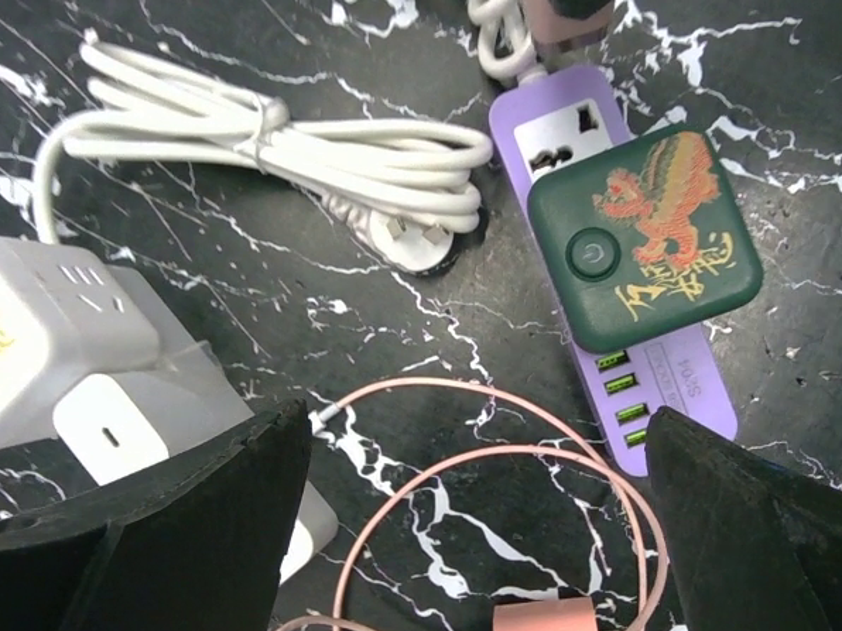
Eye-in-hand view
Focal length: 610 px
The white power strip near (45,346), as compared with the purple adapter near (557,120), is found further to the left in the image.
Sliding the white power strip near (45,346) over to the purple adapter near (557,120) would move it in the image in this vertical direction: up.
